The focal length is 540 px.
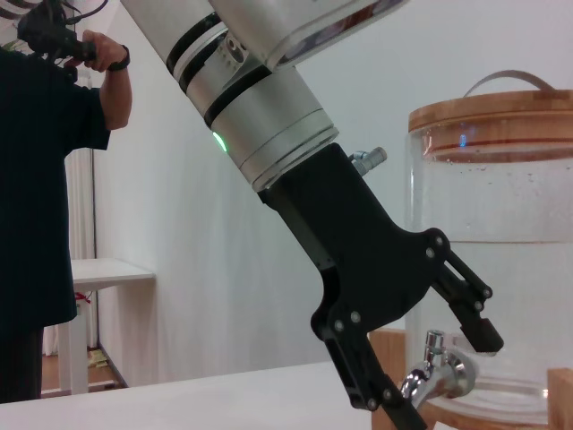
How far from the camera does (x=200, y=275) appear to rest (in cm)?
160.2

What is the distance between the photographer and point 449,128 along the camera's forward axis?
38.7 cm

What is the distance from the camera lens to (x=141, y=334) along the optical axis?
2.294 m

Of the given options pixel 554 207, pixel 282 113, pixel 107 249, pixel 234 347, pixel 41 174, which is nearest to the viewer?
pixel 282 113

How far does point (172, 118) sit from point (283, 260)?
2.834ft

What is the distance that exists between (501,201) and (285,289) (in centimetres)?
78.9

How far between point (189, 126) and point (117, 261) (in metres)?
1.176

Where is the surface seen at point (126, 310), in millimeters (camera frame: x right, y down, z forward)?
(-770, 428, 2525)

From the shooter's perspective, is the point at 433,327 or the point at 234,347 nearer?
the point at 433,327

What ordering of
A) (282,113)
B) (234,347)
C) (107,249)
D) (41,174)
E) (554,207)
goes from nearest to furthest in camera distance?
(282,113)
(554,207)
(41,174)
(234,347)
(107,249)

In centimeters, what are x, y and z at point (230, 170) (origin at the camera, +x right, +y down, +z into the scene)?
(-15.9, -12.1, 137.6)

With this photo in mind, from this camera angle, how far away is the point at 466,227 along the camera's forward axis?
38.4 cm

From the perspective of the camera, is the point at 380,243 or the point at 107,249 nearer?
the point at 380,243

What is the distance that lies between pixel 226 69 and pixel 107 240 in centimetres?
276.0

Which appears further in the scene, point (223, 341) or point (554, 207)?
point (223, 341)

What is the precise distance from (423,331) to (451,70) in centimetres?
44.3

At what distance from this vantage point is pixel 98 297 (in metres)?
3.065

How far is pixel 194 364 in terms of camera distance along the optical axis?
1.676 meters

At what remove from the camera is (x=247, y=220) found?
1.294 meters

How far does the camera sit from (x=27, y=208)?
1.097 meters

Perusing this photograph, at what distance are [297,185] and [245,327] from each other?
1081 millimetres

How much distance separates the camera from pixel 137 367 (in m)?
2.367

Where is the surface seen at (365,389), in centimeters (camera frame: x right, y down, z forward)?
(3.7, 8.7, 27.6)
